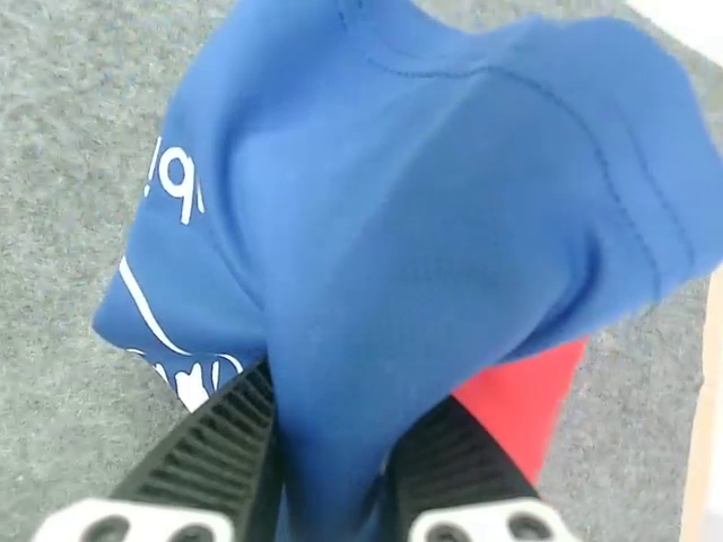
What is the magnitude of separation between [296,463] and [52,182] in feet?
0.780

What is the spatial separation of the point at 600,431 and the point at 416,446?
355mm

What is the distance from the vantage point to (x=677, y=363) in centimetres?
43.4

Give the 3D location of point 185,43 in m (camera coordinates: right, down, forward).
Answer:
(-0.109, -0.134, 0.301)

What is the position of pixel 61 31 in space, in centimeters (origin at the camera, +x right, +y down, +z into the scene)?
(-16.9, -13.1, 27.6)

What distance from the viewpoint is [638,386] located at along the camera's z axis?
41.4cm

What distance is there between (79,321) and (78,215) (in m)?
0.056

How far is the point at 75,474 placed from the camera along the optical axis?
0.257 metres

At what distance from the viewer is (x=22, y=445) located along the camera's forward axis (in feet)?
0.819

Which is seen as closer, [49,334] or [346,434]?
[346,434]

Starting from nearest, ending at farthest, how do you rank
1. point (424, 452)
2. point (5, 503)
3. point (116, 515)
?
point (116, 515) → point (424, 452) → point (5, 503)

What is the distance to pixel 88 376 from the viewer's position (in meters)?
0.264

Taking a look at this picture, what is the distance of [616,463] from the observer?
1.302 feet

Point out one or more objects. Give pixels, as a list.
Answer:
- blue shirt (418,216)
- red shirt (522,400)

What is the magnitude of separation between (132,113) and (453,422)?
266mm

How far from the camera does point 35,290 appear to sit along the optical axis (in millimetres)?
259

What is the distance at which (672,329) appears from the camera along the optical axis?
437 mm

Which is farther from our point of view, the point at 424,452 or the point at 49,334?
the point at 49,334
